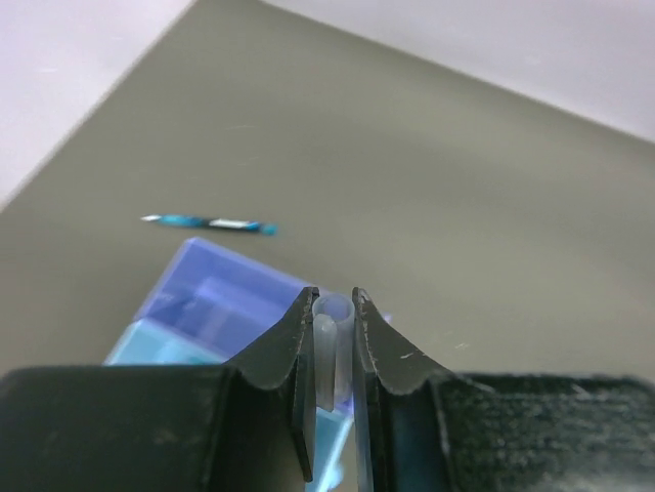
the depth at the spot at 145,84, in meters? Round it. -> 0.47
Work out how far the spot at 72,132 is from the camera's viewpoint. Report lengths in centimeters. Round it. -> 43
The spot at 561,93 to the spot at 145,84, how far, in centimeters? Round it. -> 55
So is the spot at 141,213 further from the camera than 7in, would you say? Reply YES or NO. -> YES
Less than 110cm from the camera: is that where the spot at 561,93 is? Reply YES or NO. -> YES
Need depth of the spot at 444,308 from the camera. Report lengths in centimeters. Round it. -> 38
